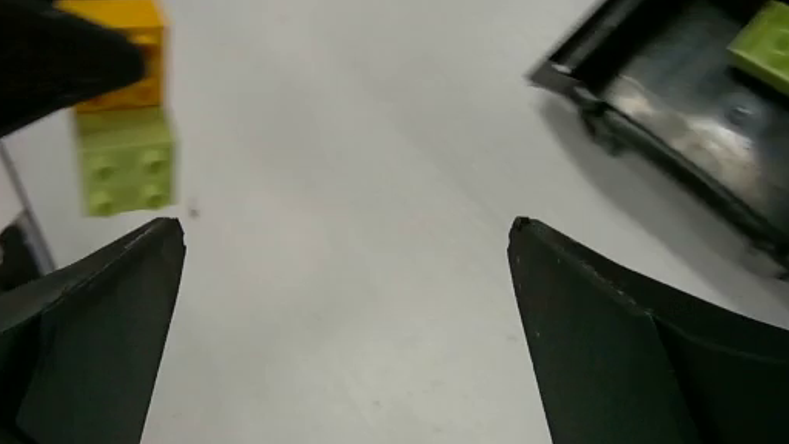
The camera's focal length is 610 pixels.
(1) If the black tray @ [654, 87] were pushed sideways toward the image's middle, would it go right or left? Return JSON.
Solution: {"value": "left"}
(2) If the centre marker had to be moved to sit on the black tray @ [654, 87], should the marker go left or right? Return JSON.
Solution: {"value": "right"}
